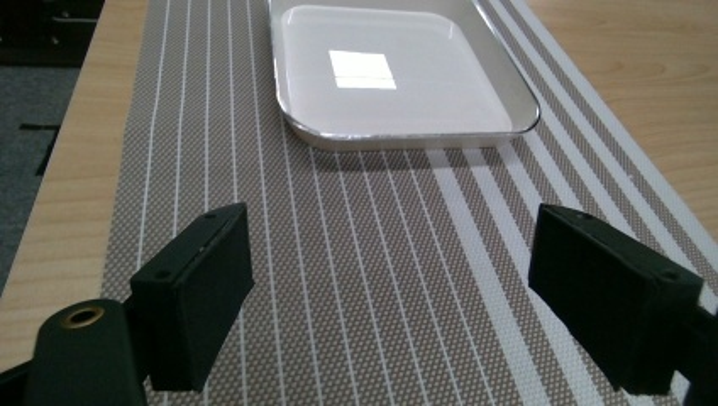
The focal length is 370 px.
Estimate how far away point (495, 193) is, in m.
0.196
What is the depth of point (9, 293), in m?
0.134
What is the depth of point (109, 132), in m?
0.178
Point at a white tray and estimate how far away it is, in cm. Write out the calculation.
Location: (398, 71)
Opposite edges: (275, 75), (520, 75)
Span in pixels = 520 - 275 = 245 px
Physical span: about 15.2 cm
Distance from the camera = focal length * physical span / span in pixels = 370 * 15.2 / 245 = 23.0 cm
